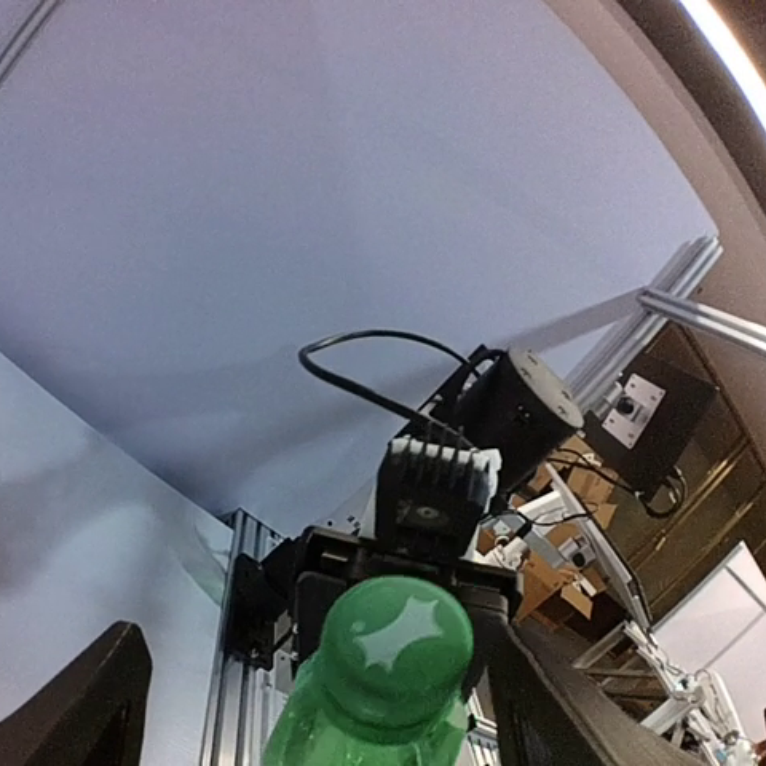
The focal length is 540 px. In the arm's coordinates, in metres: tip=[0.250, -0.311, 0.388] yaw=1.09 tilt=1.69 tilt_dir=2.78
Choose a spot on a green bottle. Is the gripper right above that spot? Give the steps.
Green bottle: pixel (375, 701)
Spot straight below the gripper: (318, 656)
Offset right in the image ≈ 0.012 m
Offset up in the image ≈ -0.006 m
Image right, in the arm's axes = (cos(yaw), sin(yaw)) = (cos(1.09), sin(1.09)) = (0.462, 0.887)
Image up, in the arm's axes = (-sin(yaw), cos(yaw)) = (-0.887, 0.462)
Move = offset right × image right + offset up × image up = 0.012 × (0.462, 0.887) + (-0.006) × (-0.887, 0.462) = (0.011, 0.008) m
Target = tip + move = (0.250, -0.311) + (0.011, 0.008) = (0.261, -0.303) m
Distance to move = √(0.011² + 0.008²) = 0.014 m
Lined up (within 0.02 m)? 0.014 < 0.02, so yes
